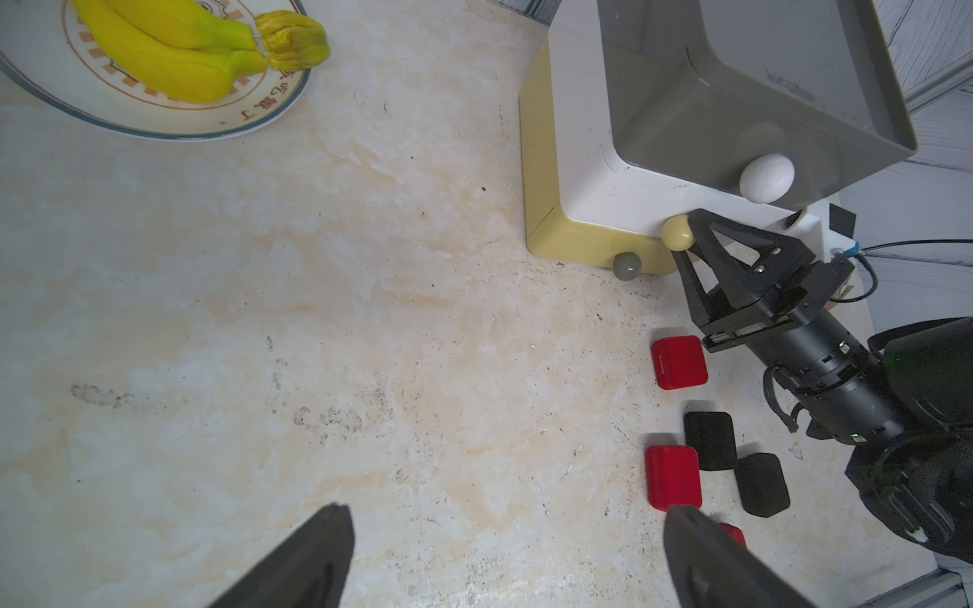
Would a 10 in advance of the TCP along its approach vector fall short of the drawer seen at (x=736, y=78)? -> no
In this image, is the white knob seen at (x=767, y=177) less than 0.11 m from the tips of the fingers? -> no
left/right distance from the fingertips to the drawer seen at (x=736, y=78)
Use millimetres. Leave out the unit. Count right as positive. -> 121
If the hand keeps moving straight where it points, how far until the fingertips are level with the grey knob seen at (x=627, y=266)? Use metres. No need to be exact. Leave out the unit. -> 0.27
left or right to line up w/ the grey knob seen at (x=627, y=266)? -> right
